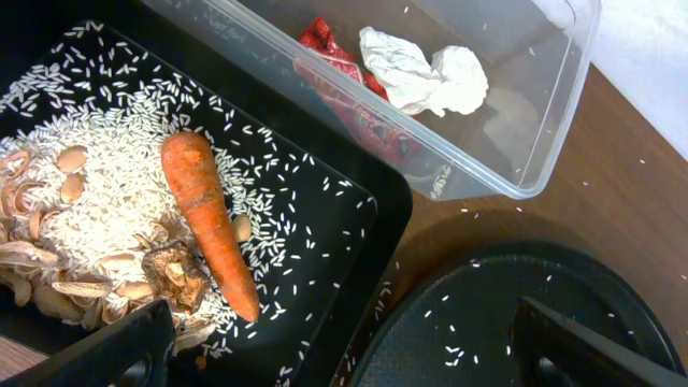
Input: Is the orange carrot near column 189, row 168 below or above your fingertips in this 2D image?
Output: above
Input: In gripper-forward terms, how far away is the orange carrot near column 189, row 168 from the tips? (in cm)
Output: 13
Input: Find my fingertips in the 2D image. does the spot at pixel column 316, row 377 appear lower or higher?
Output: lower
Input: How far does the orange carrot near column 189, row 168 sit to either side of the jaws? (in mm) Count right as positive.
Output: -94
